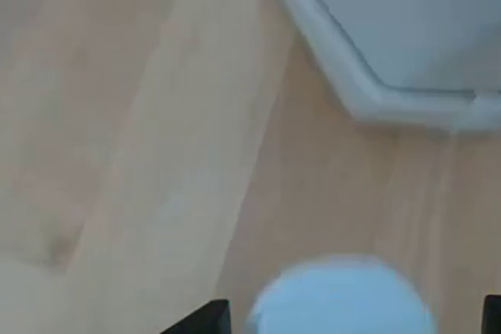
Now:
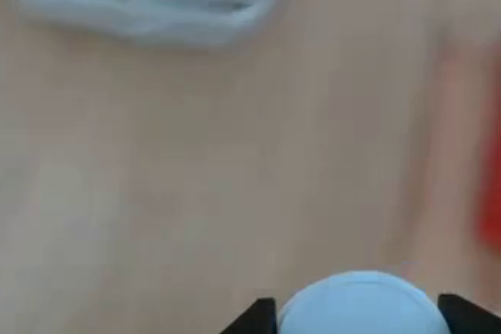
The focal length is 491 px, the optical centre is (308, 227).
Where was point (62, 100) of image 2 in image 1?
[386, 197]
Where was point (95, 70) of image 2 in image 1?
[410, 164]
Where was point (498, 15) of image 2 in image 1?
out of view
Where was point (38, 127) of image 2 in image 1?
[369, 226]
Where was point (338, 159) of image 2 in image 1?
out of view
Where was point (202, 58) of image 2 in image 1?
out of view
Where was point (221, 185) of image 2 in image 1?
out of view
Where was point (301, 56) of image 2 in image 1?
out of view
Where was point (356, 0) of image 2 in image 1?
out of view
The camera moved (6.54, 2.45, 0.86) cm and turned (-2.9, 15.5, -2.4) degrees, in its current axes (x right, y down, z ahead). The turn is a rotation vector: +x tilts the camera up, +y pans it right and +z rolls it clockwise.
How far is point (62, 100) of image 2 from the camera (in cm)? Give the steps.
Match in image 1: (386, 197)
Lens distortion: small
Without the rotation = (386, 197) rotated by (2.9, -15.5, 2.4) degrees = (254, 173)
Disparity in x = 254 − 62 = 192 px
Pixels from centre = 254 − 308 = -54 px
Depth = (focal length × move right − pixels from centre × move ahead) ÷ disparity = (491 × 6.54 − (-54) × 0.86) ÷ 192 = (3211.14 − (-46.44)) ÷ 192 = 3257.58 ÷ 192 = 17.0 cm
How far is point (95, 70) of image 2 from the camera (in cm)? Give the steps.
Match in image 1: (410, 164)
Lens distortion: small
Without the rotation = (410, 164) rotated by (2.9, -15.5, 2.4) degrees = (279, 141)
Disparity in x = 279 − 95 = 184 px
Pixels from centre = 279 − 308 = -29 px
Depth = (focal length × move right − pixels from centre × move ahead) ÷ disparity = (491 × 6.54 − (-29) × 0.86) ÷ 184 = (3211.14 − (-24.94)) ÷ 184 = 3236.08 ÷ 184 = 17.6 cm
